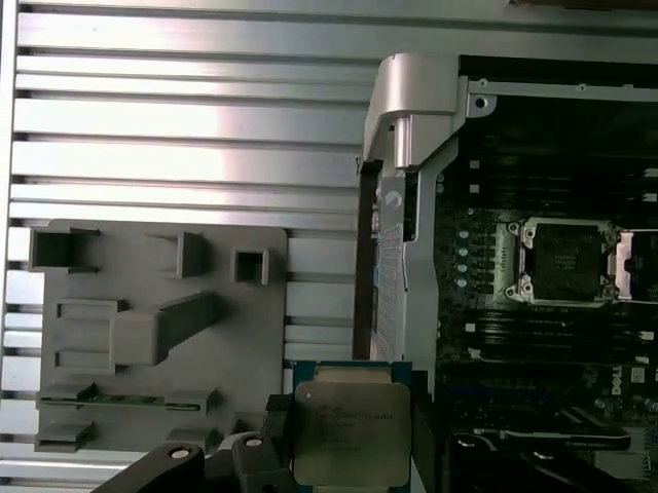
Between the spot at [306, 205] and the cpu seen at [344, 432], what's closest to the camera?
the cpu seen at [344, 432]
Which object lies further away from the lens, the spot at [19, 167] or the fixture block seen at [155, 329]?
the spot at [19, 167]
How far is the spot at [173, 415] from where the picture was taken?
approx. 36.4cm
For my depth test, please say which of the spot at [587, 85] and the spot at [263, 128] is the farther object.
the spot at [263, 128]
